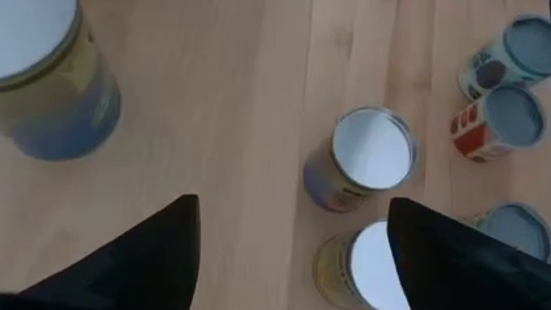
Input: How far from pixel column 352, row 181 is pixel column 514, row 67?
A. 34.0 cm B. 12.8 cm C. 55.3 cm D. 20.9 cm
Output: D.
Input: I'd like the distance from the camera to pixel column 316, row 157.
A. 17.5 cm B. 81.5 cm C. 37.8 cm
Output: C.
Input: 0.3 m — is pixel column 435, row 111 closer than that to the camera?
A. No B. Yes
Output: A.
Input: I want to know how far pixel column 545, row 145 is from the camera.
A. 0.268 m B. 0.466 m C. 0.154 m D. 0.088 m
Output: B.
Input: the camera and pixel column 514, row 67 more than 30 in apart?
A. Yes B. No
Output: B.
